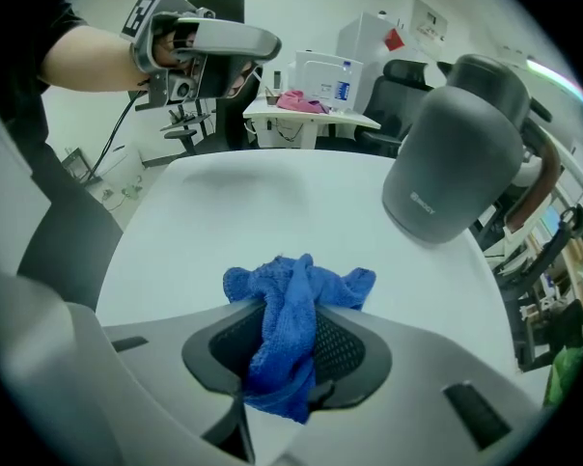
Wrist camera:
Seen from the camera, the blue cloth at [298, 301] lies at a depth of 89 mm.
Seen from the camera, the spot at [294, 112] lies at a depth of 478 mm.
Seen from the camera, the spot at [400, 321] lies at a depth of 100 mm.
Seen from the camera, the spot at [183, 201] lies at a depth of 168 mm.
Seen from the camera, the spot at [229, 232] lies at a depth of 145 mm.
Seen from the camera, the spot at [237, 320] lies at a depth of 69 mm.
